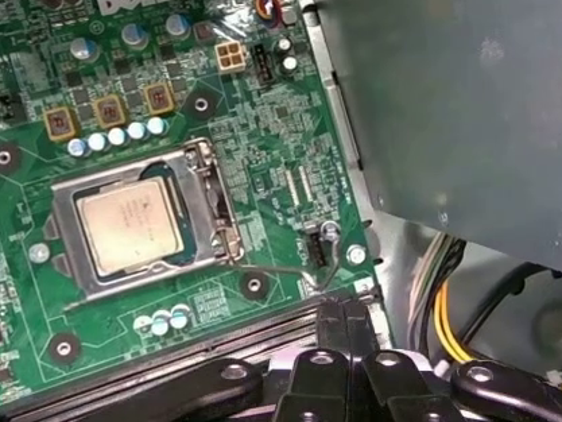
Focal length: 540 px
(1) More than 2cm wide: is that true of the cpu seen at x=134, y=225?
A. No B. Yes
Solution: B.
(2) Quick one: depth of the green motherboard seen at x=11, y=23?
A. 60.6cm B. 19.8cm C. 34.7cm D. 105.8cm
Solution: B.
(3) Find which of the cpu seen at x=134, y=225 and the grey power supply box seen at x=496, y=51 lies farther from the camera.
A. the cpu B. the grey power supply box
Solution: A.
